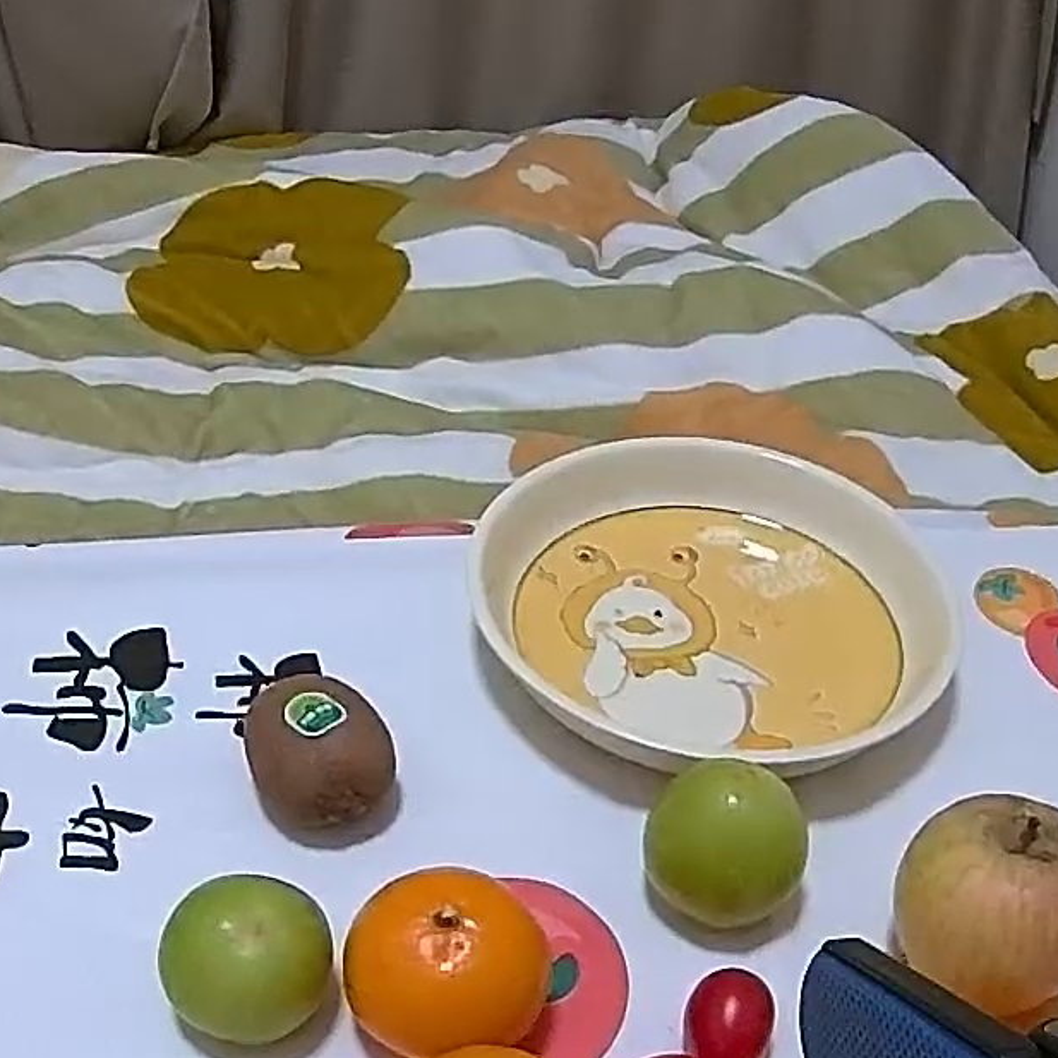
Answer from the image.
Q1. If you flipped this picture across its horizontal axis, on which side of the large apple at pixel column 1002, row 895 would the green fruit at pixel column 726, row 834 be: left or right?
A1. left

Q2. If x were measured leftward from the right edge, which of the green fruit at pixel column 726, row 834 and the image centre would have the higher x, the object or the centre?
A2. the centre

